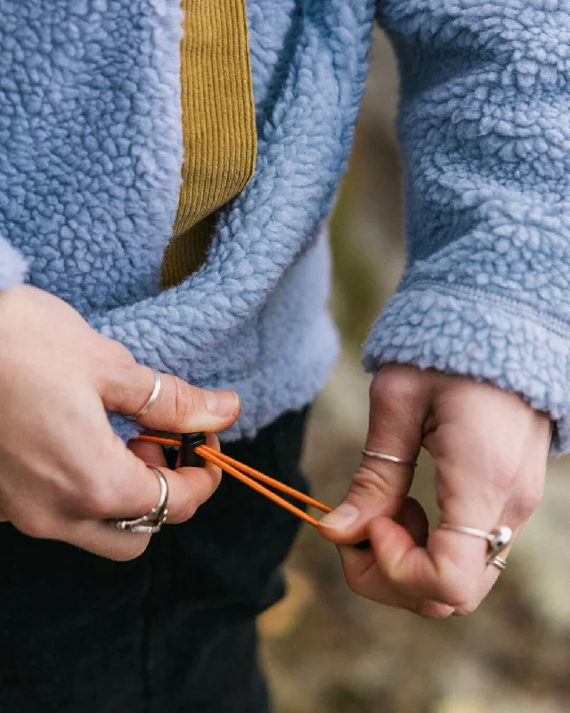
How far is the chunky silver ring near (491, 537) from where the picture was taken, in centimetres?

38.1 cm.

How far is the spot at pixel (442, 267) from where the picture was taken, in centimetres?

40.5 cm.

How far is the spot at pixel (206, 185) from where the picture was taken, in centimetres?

41.8 cm.

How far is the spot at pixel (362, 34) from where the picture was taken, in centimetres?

43.6 cm.

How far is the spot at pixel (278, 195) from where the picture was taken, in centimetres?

42.7 cm.

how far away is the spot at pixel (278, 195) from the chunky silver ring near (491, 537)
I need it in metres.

0.157 m.

